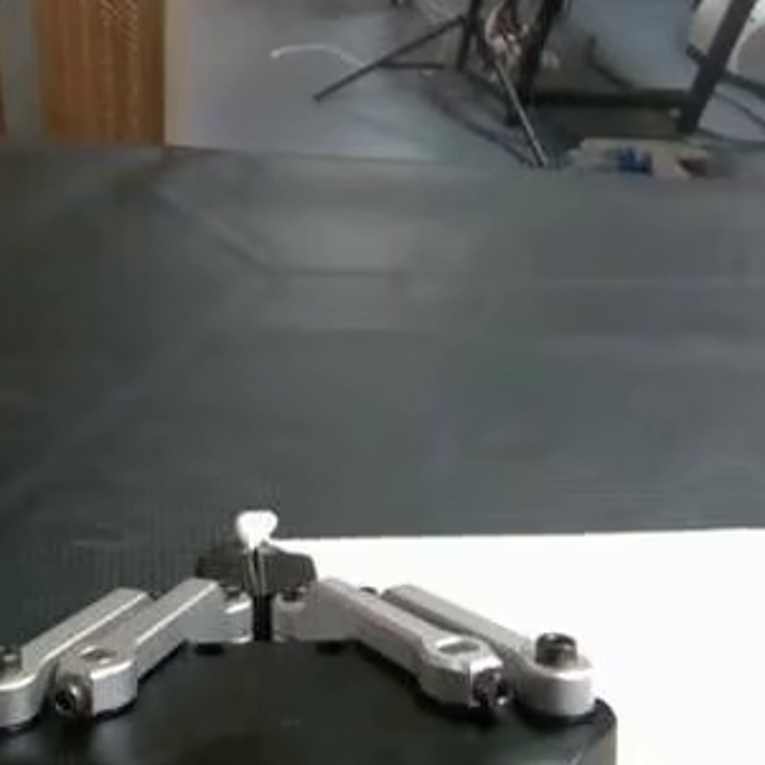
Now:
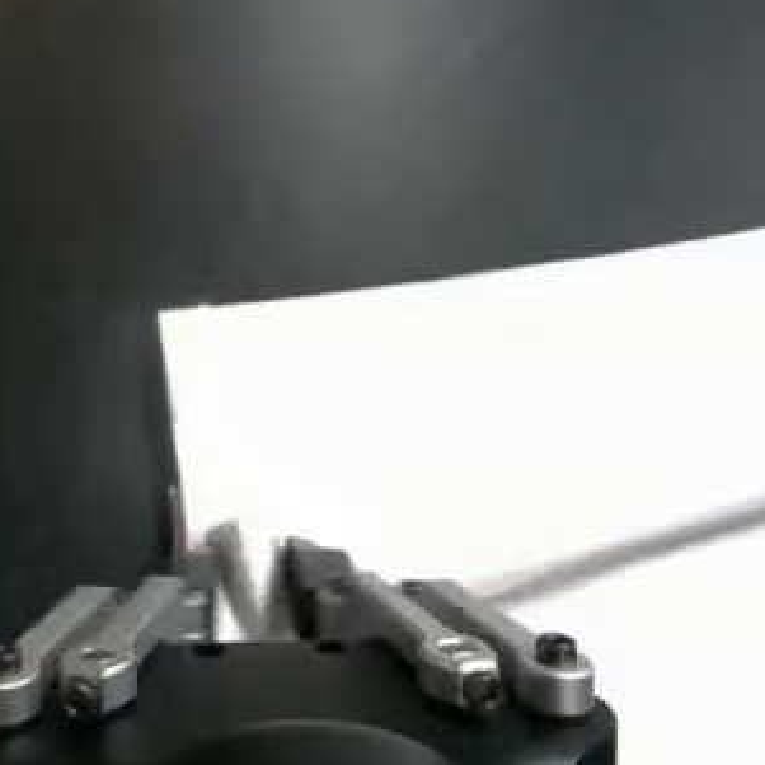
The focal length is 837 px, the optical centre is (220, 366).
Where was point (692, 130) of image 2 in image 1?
out of view
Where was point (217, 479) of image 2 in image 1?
out of view
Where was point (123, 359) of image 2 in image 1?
out of view
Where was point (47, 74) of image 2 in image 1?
out of view
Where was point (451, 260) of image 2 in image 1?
out of view
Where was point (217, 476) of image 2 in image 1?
out of view
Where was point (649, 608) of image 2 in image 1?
out of view
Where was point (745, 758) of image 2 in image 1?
out of view
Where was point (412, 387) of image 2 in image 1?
out of view
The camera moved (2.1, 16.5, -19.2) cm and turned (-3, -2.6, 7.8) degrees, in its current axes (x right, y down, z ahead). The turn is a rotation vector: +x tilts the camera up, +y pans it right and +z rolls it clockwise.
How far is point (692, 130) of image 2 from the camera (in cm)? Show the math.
In image 1: out of view, so can't triangulate
Depth by eye ≈ 38.3 cm
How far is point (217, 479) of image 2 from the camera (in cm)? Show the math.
In image 1: out of view, so can't triangulate
Depth by eye ≈ 27.3 cm
